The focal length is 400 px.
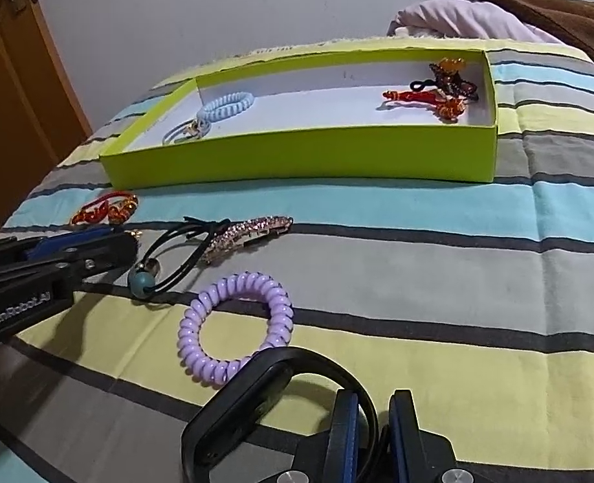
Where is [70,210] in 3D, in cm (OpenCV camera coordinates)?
(-20.5, -3.5, 31.6)

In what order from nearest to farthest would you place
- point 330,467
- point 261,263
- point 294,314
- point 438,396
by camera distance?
point 330,467, point 438,396, point 294,314, point 261,263

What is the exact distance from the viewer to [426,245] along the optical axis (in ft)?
0.567

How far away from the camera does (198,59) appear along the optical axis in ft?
4.187

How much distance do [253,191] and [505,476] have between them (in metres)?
0.199

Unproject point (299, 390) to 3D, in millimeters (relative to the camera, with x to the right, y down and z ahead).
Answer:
(0, 53, 136)

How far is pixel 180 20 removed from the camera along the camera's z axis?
1.172 metres

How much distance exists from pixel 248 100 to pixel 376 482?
32.6cm

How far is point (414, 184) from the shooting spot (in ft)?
0.679

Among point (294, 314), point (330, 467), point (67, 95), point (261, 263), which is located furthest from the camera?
point (67, 95)

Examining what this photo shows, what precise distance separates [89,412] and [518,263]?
0.202 metres

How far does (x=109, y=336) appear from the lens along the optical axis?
184mm

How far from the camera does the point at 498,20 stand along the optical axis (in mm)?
501

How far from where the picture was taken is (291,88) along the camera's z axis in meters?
0.356

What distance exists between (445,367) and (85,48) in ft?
4.981

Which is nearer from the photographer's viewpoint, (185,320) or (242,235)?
(185,320)

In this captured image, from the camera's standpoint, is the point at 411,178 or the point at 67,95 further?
the point at 67,95

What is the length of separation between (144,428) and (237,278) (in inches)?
3.03

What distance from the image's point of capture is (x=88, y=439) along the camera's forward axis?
0.141 meters

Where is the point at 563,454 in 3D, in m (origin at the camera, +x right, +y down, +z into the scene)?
(0.081, 0.064, 0.089)

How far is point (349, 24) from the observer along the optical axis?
1259 millimetres

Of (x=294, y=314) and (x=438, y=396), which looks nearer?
(x=438, y=396)

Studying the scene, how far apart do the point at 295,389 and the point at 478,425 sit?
6.6cm
